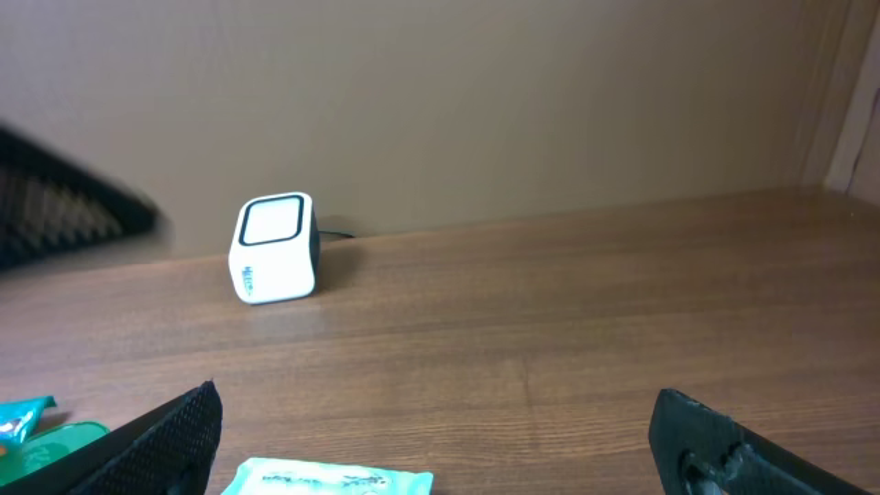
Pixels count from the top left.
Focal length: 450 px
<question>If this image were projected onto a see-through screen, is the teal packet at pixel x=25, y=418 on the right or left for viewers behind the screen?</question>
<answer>right</answer>
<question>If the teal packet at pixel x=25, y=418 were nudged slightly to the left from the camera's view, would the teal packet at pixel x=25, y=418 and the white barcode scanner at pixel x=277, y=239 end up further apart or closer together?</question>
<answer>further apart</answer>
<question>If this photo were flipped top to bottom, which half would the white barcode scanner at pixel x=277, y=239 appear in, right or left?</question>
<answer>left</answer>
